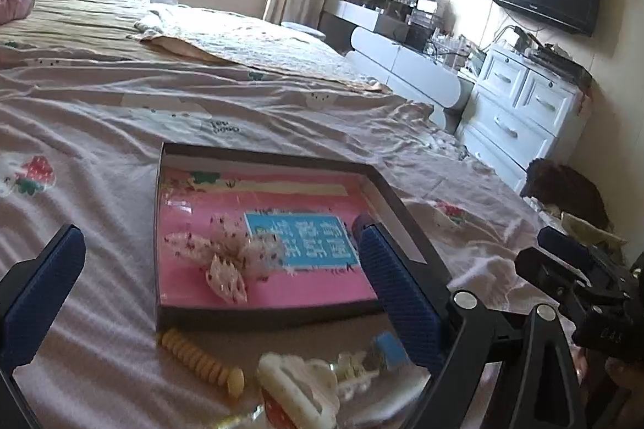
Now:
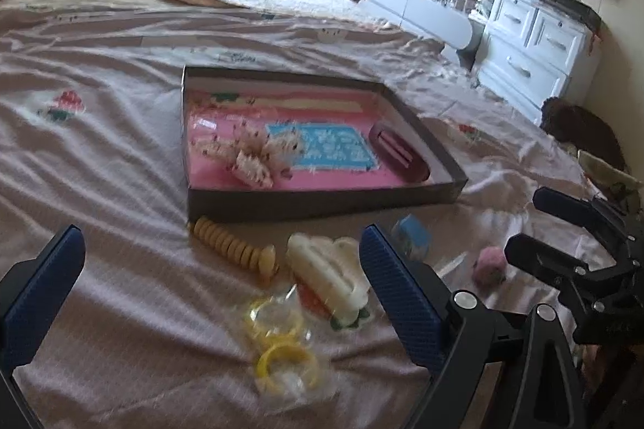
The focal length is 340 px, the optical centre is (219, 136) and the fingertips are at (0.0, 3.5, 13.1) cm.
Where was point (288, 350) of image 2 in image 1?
out of view
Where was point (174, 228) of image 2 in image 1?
[141, 336]
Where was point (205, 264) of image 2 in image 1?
[172, 381]
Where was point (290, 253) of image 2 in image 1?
[260, 372]
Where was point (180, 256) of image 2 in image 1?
[147, 372]
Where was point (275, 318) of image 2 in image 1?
out of view
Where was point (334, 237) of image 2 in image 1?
[306, 357]
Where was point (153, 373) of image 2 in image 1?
out of view
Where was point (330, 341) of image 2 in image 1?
out of view
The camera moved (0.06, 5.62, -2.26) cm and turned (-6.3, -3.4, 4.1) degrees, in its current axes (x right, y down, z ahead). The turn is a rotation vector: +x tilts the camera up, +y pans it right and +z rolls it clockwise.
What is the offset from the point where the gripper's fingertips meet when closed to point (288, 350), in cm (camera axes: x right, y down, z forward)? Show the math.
Match in image 1: out of view, so can't triangulate
Estimated depth ~ 16.4 cm
Right of the camera ~ 3.9 cm
Down from the camera ~ 12.3 cm
Offset = (right, down, depth) - fingertips = (3.9, 12.3, 16.4) - (0.0, 3.5, 13.1) = (3.9, 8.8, 3.3) cm
Between the fingers? no
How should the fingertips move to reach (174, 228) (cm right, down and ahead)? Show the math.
Match in image 1: (141, 336)
Lens distortion: too large to triangulate
Estimated depth ~ 25.8 cm
Right of the camera ~ -3.5 cm
Down from the camera ~ 7.2 cm
Offset = (right, down, depth) - fingertips = (-3.5, 7.2, 25.8) - (0.0, 3.5, 13.1) = (-3.5, 3.7, 12.7) cm
Between the fingers? no
